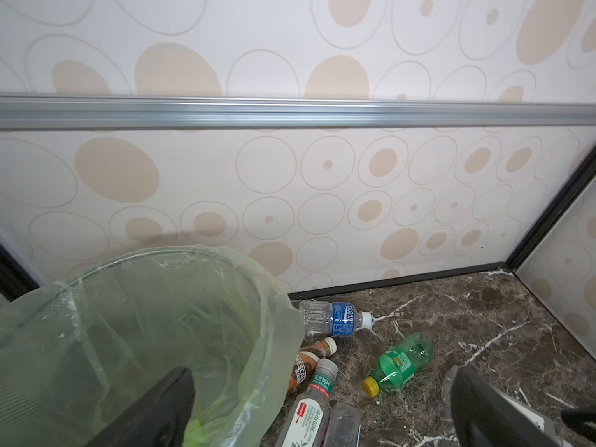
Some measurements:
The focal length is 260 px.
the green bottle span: 6 inches
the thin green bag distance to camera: 12 inches
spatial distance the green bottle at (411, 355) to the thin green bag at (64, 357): 21 inches
